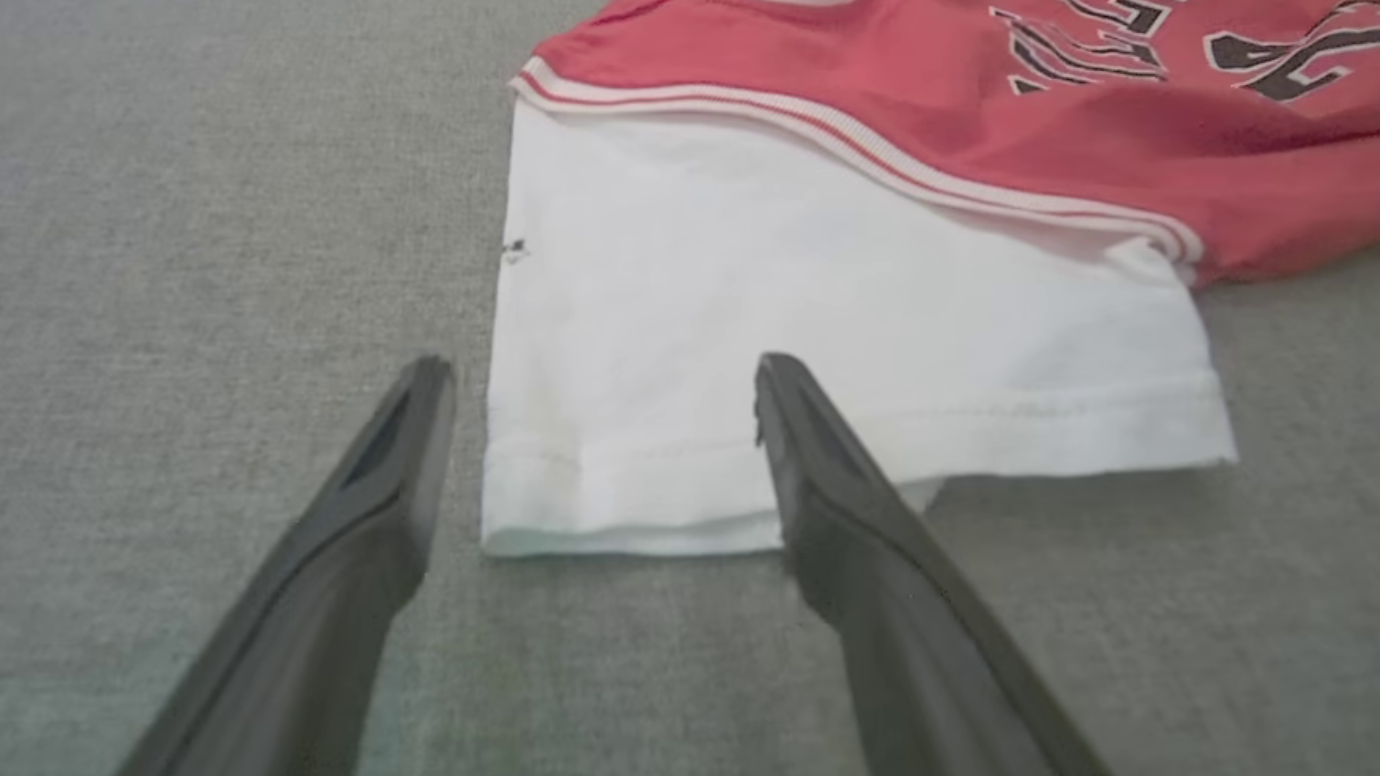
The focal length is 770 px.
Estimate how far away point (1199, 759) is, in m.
0.103
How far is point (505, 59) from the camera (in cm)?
22.7
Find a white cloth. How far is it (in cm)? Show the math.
Position in the image: (996, 336)
Opposite edges: (494, 326), (1218, 386)
Span in the image = sqrt((1218 - 494)**2 + (386 - 326)**2) = 726 px
Real span ~ 12.8 cm
Depth = focal length * real span / span in the image = 770 * 12.8 / 726 = 13.6 cm
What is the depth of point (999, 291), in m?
0.152
